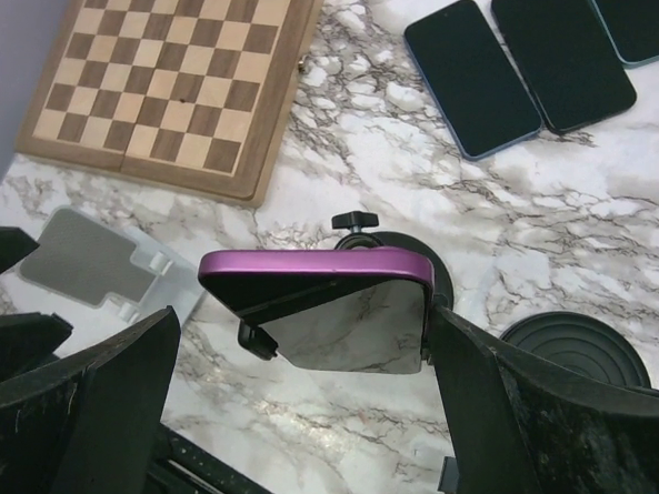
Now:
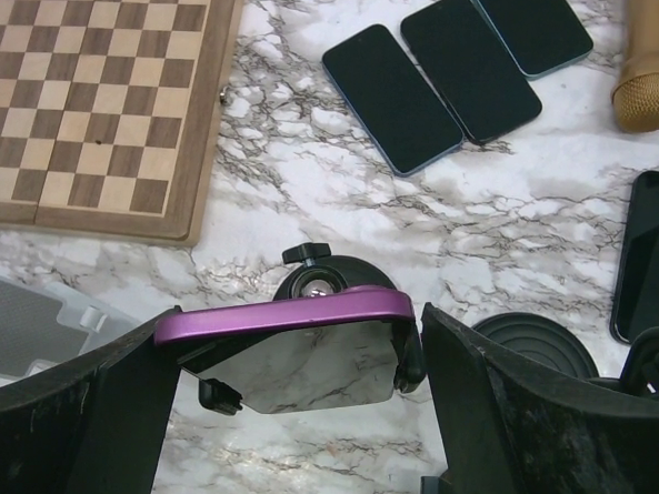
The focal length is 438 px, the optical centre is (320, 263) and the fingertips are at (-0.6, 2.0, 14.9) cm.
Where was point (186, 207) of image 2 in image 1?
[254, 169]
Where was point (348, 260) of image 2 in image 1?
[403, 237]
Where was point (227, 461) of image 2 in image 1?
[264, 410]
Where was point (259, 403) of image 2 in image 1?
[301, 363]
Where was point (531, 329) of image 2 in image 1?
[584, 331]
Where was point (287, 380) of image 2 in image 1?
[329, 347]
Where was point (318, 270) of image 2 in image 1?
[362, 237]
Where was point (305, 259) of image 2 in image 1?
[352, 226]
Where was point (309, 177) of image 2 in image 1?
[376, 151]
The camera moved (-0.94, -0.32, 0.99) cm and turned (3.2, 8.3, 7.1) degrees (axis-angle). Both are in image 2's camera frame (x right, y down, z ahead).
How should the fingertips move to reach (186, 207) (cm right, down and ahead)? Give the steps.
Same point in image 1: (254, 169)
Lens distortion: small
With the camera's turn undone = (254, 169) rotated by (-3.2, -8.3, -7.1) degrees = (178, 205)
Parallax in x = 178 - 186 = -8 px, too small to triangulate
Depth ≈ 37.5 cm
Right of the camera = (x - centre x) * depth / focal length = (186 - 320) * 37.5 / 438 = -11.5 cm
Down from the camera = (y - centre y) * depth / focal length = (207 - 263) * 37.5 / 438 = -4.8 cm
Offset = (right, down, depth) - fingertips = (-11.5, -4.8, 37.5) - (-0.6, 2.0, 14.9) = (-10.9, -6.8, 22.6) cm
Between the fingers? no
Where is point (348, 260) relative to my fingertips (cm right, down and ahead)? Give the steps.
Same point in image 1: (403, 237)
Lens distortion: small
With the camera's turn undone = (403, 237) rotated by (-3.2, -8.3, -7.1) degrees = (336, 256)
Parallax in x = 336 - 348 = -12 px
Pixels from centre = 336 - 320 = 16 px
Depth = (focal length * move right - pixels from centre * move ahead) / parallax = (438 * (-0.94) - 16 * 0.99) / (-12) = (-411.72 - 15.84) / (-12) = -427.56 / (-12) = 35.6 cm
Right of the camera = (x - centre x) * depth / focal length = (348 - 320) * 35.6 / 438 = 2.3 cm
Down from the camera = (y - centre y) * depth / focal length = (260 - 263) * 35.6 / 438 = -0.2 cm
Offset = (right, down, depth) - fingertips = (2.3, -0.2, 35.6) - (-0.6, 2.0, 14.9) = (2.9, -2.2, 20.7) cm
Between the fingers? no
